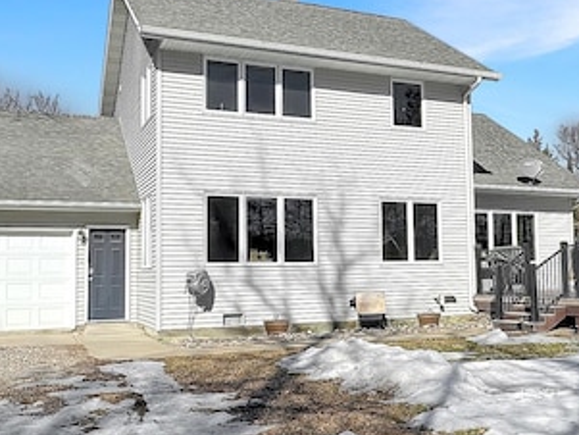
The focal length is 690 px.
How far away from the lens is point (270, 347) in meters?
11.5

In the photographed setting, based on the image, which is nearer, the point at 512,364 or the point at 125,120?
the point at 512,364

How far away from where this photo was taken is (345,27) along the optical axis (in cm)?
1641

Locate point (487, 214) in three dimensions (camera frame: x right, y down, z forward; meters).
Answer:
(5.11, -0.08, 17.46)

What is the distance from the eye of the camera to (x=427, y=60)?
15192 mm

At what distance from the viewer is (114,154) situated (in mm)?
17123

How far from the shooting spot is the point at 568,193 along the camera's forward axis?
1809 centimetres

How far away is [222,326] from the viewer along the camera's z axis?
13261 millimetres

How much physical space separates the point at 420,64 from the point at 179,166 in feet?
18.4

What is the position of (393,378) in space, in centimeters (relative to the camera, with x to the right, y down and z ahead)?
(113, 173, 739)

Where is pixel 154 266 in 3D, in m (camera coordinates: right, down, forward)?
(-2.55, 0.93, 13.33)

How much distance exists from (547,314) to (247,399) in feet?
25.3

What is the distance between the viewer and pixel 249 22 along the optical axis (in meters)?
14.9

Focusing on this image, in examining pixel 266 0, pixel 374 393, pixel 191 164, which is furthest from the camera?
pixel 266 0

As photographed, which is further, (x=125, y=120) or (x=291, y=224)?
(x=125, y=120)

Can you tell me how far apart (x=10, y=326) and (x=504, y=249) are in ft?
35.3

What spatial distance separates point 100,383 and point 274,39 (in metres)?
8.28

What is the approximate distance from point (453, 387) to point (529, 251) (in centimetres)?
677

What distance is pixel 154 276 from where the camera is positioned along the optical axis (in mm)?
13326

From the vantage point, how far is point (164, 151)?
43.3 ft

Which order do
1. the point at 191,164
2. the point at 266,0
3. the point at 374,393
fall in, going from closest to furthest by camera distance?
the point at 374,393
the point at 191,164
the point at 266,0

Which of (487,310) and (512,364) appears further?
(487,310)

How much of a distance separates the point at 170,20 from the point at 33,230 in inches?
208
